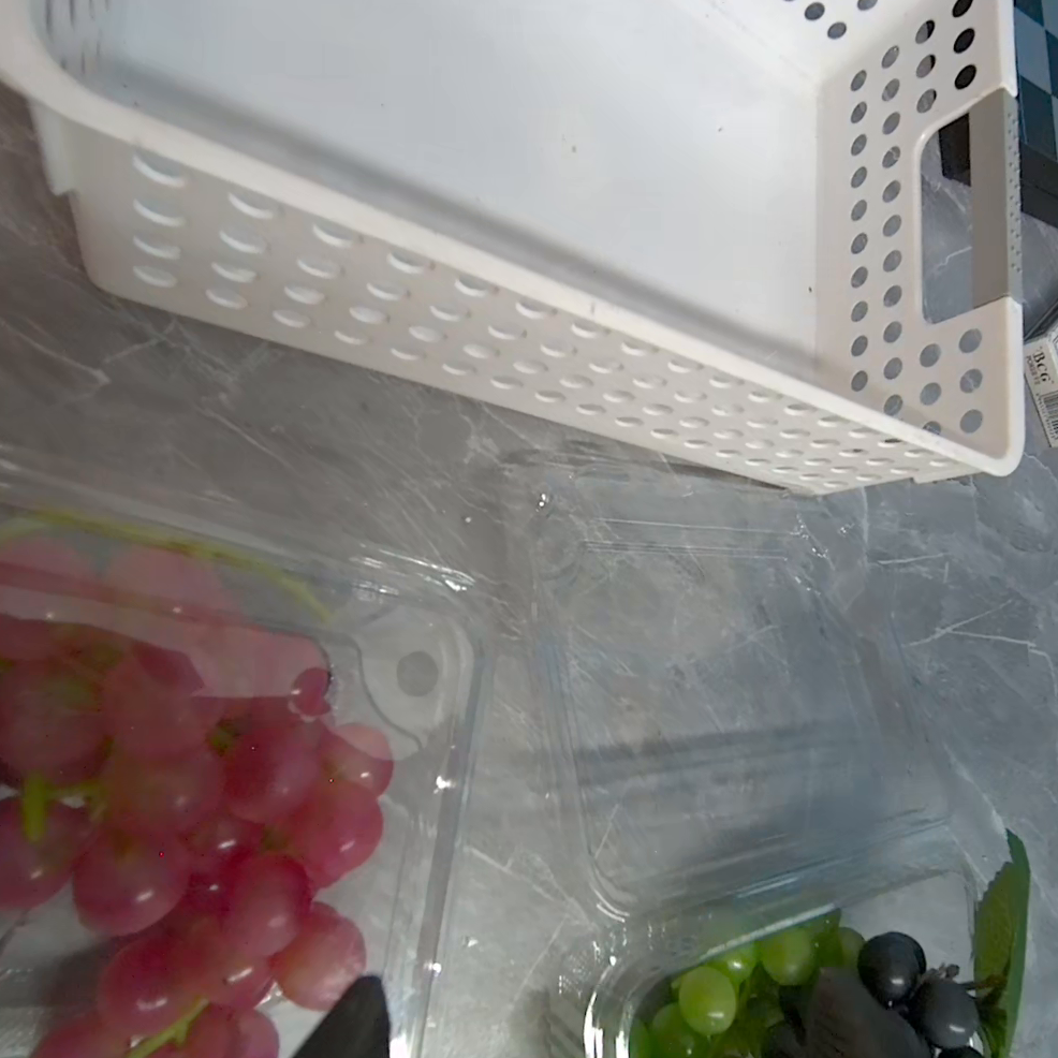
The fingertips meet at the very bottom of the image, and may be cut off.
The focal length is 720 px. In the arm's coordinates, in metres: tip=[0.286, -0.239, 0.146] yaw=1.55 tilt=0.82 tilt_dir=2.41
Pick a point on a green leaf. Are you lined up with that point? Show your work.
Green leaf: pixel (998, 997)
Going straight down, the gripper lands at: (340, 847)
Gap right in the image ≈ 0.214 m
Gap up in the image ≈ -0.063 m
Image right, in the arm's axes = (cos(yaw), sin(yaw)) = (cos(1.55), sin(1.55)) = (0.021, 1.000)
Image up, in the arm's axes = (-sin(yaw), cos(yaw)) = (-1.000, 0.021)
Move = gap right * image right + gap up * image up = 0.214 * (0.021, 1.000) + (-0.063) * (-1.000, 0.021) = (0.067, 0.213) m
Target = tip + move = (0.286, -0.239) + (0.067, 0.213) = (0.353, -0.026) m
Distance to move = sqrt(0.067^2 + 0.213^2) = 0.223 m
Lined up (within 0.02 m)? 0.223 >= 0.02, so no
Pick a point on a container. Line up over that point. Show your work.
Container: pixel (754, 799)
Going straight down, the gripper lands at: (340, 847)
Gap right in the image ≈ 0.158 m
Gap up in the image ≈ 0.000 m
Image right, in the arm's axes = (cos(yaw), sin(yaw)) = (cos(1.55), sin(1.55)) = (0.021, 1.000)
Image up, in the arm's axes = (-sin(yaw), cos(yaw)) = (-1.000, 0.021)
Move = gap right * image right + gap up * image up = 0.158 * (0.021, 1.000) + 0.000 * (-1.000, 0.021) = (0.003, 0.158) m
Target = tip + move = (0.286, -0.239) + (0.003, 0.158) = (0.289, -0.081) m
Distance to move = sqrt(0.003^2 + 0.158^2) = 0.158 m
Lined up before the move (within 0.02 m)? 0.158 >= 0.02, so no
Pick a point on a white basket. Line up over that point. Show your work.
White basket: pixel (555, 192)
Going straight down, the gripper lands at: (340, 847)
Gap right in the image ≈ 0.063 m
Gap up in the image ≈ 0.202 m
Image right, in the arm's axes = (cos(yaw), sin(yaw)) = (cos(1.55), sin(1.55)) = (0.021, 1.000)
Image up, in the arm's axes = (-sin(yaw), cos(yaw)) = (-1.000, 0.021)
Move = gap right * image right + gap up * image up = 0.063 * (0.021, 1.000) + 0.202 * (-1.000, 0.021) = (-0.201, 0.067) m
Target = tip + move = (0.286, -0.239) + (-0.201, 0.067) = (0.085, -0.172) m
Distance to move = sqrt((-0.201)^2 + 0.067^2) = 0.212 m
Lined up before the move (within 0.02 m)? 0.212 >= 0.02, so no
